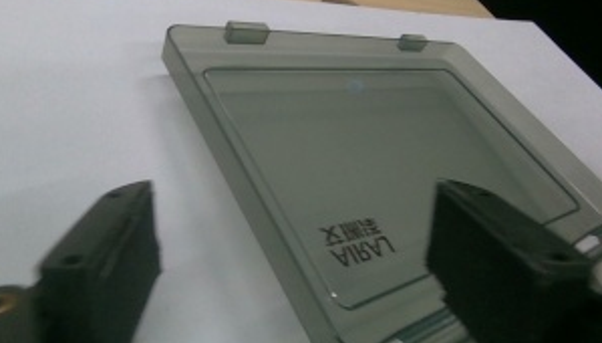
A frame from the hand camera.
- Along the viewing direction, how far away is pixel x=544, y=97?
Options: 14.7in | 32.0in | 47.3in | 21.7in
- 14.7in
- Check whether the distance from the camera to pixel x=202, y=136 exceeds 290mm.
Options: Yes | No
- No
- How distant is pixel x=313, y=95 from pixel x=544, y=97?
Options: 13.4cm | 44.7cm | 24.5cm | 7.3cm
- 24.5cm
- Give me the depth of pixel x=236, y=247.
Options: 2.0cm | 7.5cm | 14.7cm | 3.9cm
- 14.7cm
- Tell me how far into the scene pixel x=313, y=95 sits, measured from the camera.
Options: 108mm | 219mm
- 219mm
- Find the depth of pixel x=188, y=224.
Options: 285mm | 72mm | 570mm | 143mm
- 143mm
